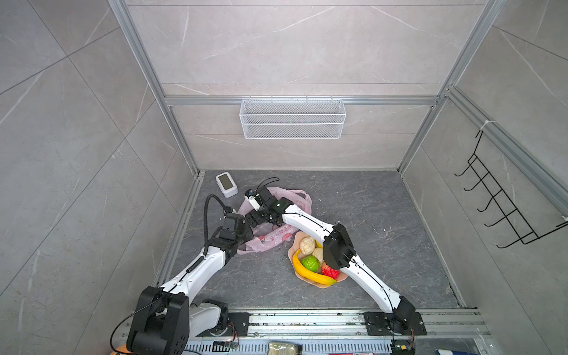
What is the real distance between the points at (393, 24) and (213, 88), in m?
0.718
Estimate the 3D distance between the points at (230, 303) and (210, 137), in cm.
77.1
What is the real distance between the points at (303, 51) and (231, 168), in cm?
71.7
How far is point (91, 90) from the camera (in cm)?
61.5
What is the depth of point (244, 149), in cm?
115.7
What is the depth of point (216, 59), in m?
0.819
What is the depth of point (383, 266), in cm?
88.4
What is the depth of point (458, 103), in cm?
82.8
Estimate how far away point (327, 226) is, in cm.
68.3
